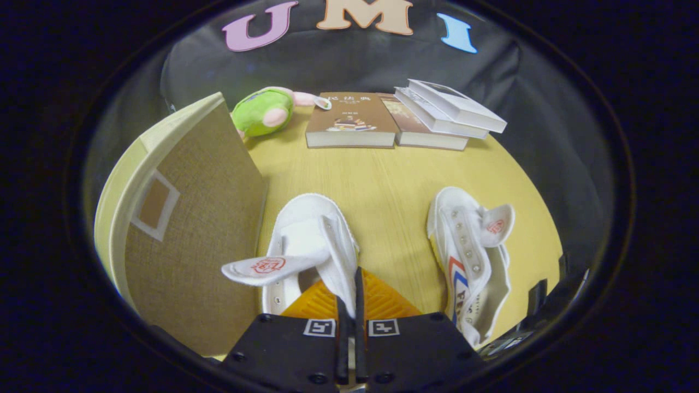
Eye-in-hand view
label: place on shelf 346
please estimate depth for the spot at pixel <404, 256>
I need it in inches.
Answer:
7.9 inches
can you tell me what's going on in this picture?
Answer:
a gripper is at the tongue of a white sneaker on a light wooden-looking table, with another sneaker and some other items around it.
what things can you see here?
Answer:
there's a pair of white shoes, some books, a green and pink plush toy, a box-like thing on the left, colorful letters and a black gripper.
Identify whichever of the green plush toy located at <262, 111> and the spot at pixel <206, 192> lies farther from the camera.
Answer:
the green plush toy located at <262, 111>
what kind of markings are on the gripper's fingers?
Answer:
black and white square tags
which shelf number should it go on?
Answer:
it should go on shelf 346.
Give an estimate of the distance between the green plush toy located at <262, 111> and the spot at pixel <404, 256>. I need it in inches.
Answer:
13.8 inches
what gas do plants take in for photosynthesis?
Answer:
carbon dioxide
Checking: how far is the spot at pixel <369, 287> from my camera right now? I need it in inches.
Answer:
4.4 inches
